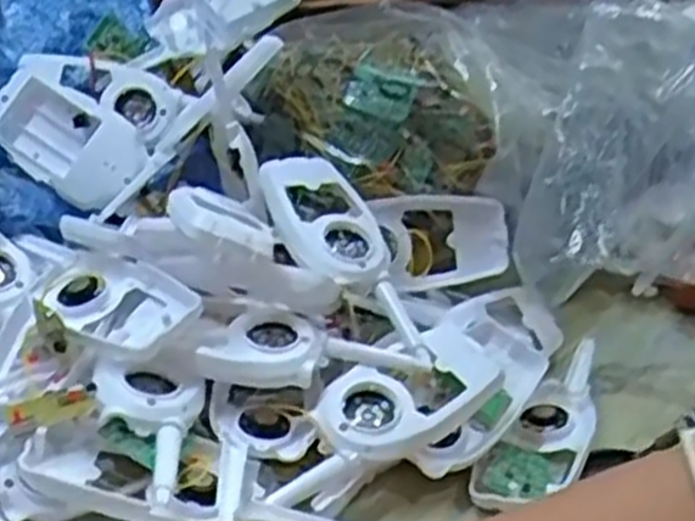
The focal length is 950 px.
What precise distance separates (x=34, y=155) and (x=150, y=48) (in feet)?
0.389

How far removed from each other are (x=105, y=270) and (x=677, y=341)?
390 mm

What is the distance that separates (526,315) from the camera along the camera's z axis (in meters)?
0.626

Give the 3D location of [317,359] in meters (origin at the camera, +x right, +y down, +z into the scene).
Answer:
(-0.016, 0.054, 0.512)

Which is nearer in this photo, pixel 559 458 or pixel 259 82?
pixel 559 458

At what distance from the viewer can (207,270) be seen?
528mm

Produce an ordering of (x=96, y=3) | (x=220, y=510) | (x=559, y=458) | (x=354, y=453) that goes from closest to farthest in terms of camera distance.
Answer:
1. (x=220, y=510)
2. (x=354, y=453)
3. (x=559, y=458)
4. (x=96, y=3)

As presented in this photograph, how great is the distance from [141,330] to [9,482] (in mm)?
100

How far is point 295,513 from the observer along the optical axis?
0.453m

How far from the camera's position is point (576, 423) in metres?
0.550

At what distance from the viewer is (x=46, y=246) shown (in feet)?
1.891

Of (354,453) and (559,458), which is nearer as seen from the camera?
(354,453)

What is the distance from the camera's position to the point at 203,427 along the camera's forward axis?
503 millimetres

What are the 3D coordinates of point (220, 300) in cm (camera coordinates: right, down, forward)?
(-7.2, 2.2, 53.3)

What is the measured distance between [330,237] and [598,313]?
9.06 inches

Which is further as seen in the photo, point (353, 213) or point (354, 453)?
point (353, 213)

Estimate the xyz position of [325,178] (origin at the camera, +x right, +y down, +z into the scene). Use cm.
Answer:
(-1.4, -5.2, 59.9)

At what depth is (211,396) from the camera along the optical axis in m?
0.514

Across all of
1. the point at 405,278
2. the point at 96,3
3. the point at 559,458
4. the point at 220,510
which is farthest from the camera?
the point at 96,3

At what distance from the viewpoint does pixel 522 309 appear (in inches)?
24.98

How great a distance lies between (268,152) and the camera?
2.156 ft

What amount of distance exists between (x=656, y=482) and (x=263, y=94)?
18.08 inches

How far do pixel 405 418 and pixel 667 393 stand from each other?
8.11 inches
